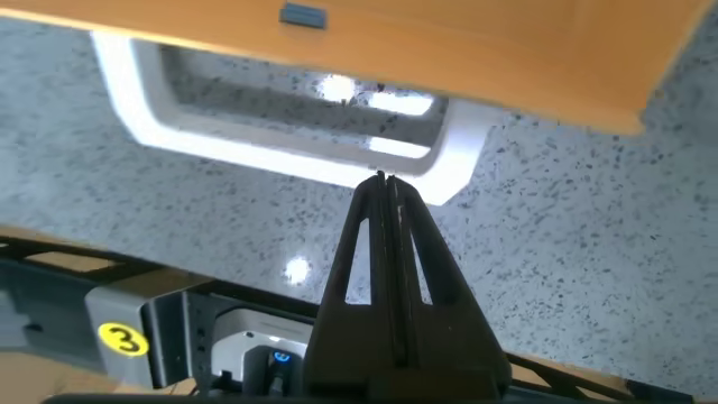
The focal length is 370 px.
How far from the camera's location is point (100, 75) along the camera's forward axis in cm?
17.7

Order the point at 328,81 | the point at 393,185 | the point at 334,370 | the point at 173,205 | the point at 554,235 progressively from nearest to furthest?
1. the point at 334,370
2. the point at 393,185
3. the point at 328,81
4. the point at 554,235
5. the point at 173,205

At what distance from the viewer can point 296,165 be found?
0.496 feet

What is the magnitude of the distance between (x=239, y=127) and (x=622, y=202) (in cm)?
18.3

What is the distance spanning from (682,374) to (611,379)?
1.58 inches

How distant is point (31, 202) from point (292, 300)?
0.708 feet

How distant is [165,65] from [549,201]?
0.196 metres

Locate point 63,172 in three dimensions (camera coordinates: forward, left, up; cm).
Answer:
(21.8, 17.7, 2.0)

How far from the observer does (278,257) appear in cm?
23.2

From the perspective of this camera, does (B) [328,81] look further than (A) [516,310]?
No

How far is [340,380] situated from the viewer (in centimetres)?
6.5

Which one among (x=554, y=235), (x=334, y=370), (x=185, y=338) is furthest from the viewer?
(x=185, y=338)

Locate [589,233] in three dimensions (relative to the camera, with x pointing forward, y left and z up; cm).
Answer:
(18.7, -12.0, -1.4)

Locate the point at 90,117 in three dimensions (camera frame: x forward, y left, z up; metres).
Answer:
(0.192, 0.142, 0.047)

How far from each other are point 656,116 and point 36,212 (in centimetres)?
35.6

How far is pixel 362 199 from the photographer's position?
0.374ft

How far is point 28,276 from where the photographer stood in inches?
13.12

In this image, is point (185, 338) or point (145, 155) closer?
point (145, 155)

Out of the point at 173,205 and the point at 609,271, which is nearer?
the point at 609,271

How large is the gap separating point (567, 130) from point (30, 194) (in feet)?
1.031

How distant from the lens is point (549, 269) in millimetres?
205

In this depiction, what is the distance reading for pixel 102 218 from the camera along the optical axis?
236 mm

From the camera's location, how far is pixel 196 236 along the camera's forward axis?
23.2 cm
